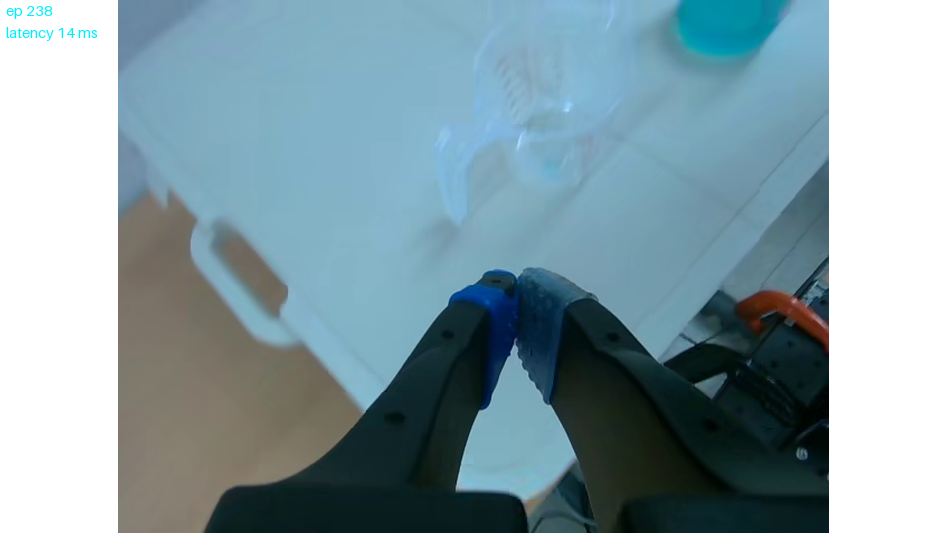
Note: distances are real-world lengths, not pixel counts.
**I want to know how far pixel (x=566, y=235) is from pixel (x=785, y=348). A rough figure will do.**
0.29 metres

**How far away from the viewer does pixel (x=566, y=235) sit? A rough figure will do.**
0.32 metres

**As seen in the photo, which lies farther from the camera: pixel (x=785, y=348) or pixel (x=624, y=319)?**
Pixel (x=785, y=348)

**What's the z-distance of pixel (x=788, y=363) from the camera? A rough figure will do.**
0.43 metres

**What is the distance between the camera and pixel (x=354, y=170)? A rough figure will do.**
0.37 metres

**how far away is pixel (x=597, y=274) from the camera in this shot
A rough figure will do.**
0.31 metres

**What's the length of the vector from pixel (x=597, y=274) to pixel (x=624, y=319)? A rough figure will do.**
0.04 metres

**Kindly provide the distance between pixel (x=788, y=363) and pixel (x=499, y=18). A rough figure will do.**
0.43 metres

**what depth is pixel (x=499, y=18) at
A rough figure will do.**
0.40 metres

